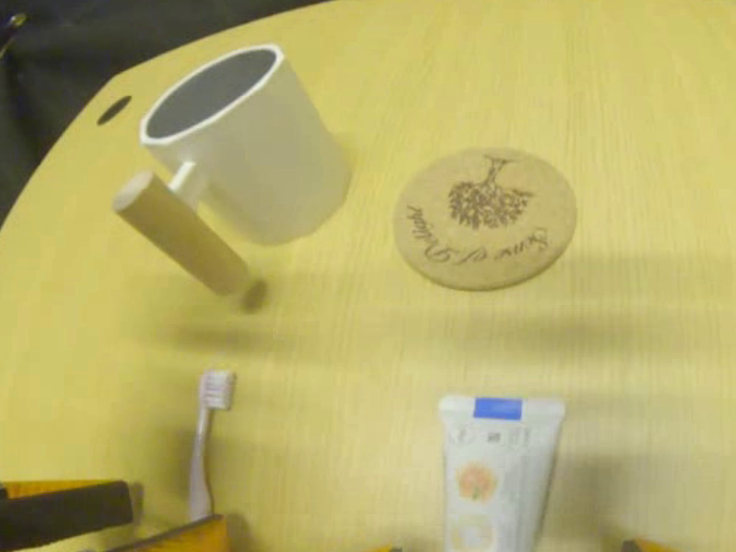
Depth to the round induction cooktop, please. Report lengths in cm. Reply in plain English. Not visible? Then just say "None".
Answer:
None
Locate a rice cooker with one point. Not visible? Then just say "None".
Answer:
None
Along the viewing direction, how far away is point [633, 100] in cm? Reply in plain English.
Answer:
Close to 24.6 cm.
